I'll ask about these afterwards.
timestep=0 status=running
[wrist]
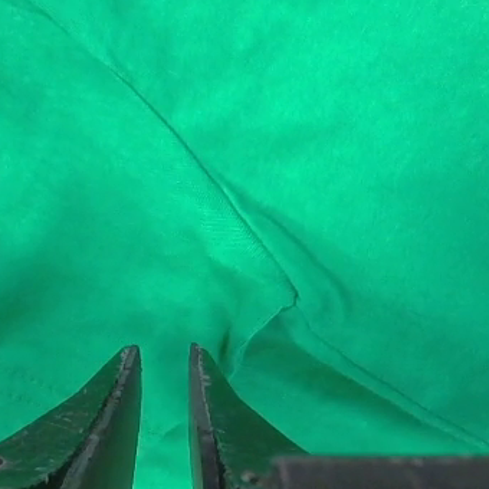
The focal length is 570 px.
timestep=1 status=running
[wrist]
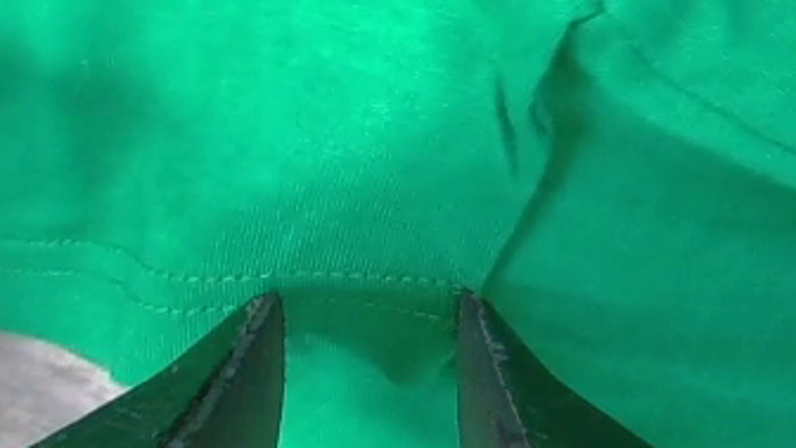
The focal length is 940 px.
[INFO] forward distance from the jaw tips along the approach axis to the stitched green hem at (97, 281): 2.4 centimetres.
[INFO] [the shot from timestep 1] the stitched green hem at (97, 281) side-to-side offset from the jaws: 5.4 centimetres to the left.
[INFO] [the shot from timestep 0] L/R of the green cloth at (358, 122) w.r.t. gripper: Right.
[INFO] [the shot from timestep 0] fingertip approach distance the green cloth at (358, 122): 5.4 centimetres.
